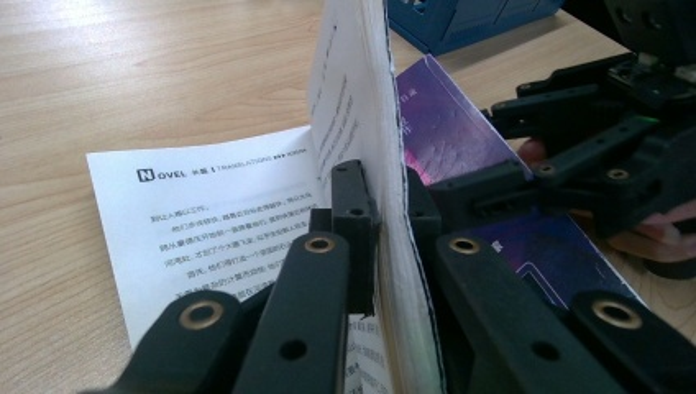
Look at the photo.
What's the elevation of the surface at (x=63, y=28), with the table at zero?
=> 0.0 cm
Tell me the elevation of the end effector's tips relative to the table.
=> 5.6 cm
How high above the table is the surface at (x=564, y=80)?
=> 6.0 cm
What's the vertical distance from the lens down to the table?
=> 14.1 cm
